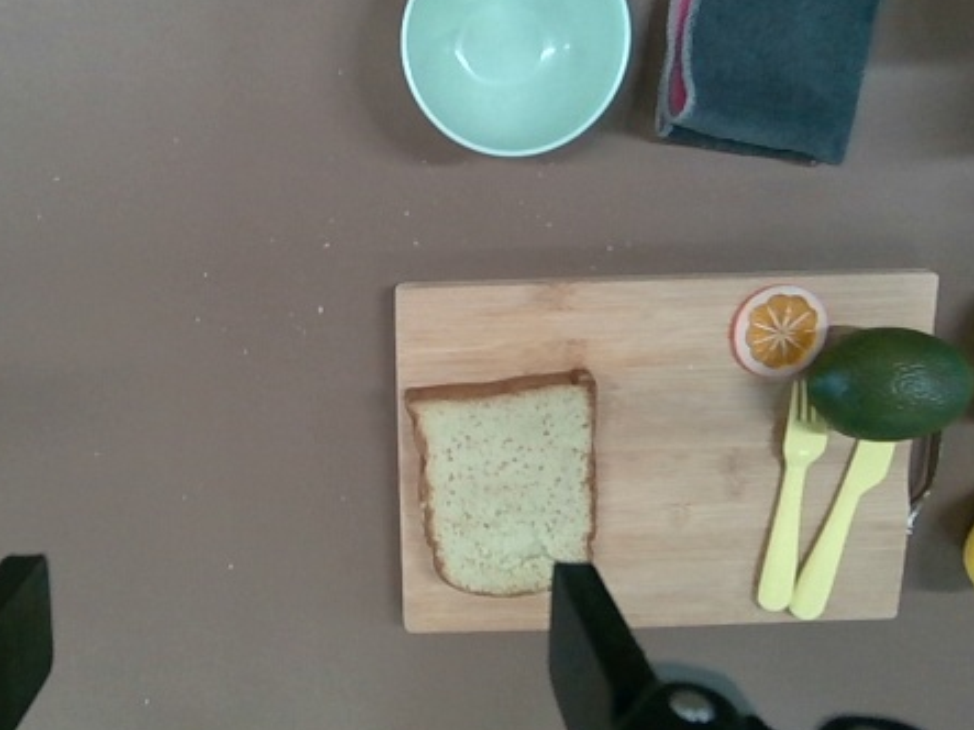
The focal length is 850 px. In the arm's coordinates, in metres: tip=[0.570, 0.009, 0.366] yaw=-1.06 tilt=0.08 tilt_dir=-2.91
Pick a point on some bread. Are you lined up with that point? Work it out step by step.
Bread: pixel (502, 445)
Spot straight below the gripper: (353, 253)
Offset right in the image ≈ 0.090 m
Offset up in the image ≈ -0.116 m
Image right, in the arm's axes = (cos(yaw), sin(yaw)) = (cos(-1.06), sin(-1.06)) = (0.489, -0.872)
Image up, in the arm's axes = (-sin(yaw), cos(yaw)) = (0.872, 0.489)
Move = offset right * image right + offset up * image up = 0.090 * (0.489, -0.872) + (-0.116) * (0.872, 0.489) = (-0.057, -0.135) m
Goal = tip + move = (0.570, 0.009) + (-0.057, -0.135) = (0.513, -0.126) m
Length of the move = sqrt((-0.057)^2 + (-0.135)^2) = 0.147 m
Lined up (within 0.02 m)? 0.147 >= 0.02, so no
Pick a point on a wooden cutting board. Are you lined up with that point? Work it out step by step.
Wooden cutting board: pixel (689, 423)
Spot straight below the gripper: (353, 253)
Offset right in the image ≈ 0.208 m
Offset up in the image ≈ -0.107 m
Image right, in the arm's axes = (cos(yaw), sin(yaw)) = (cos(-1.06), sin(-1.06)) = (0.489, -0.872)
Image up, in the arm's axes = (-sin(yaw), cos(yaw)) = (0.872, 0.489)
Move = offset right * image right + offset up * image up = 0.208 * (0.489, -0.872) + (-0.107) * (0.872, 0.489) = (0.008, -0.234) m
Goal = tip + move = (0.570, 0.009) + (0.008, -0.234) = (0.578, -0.225) m
Length of the move = sqrt(0.008^2 + (-0.234)^2) = 0.234 m
Lined up (within 0.02 m)? 0.234 >= 0.02, so no
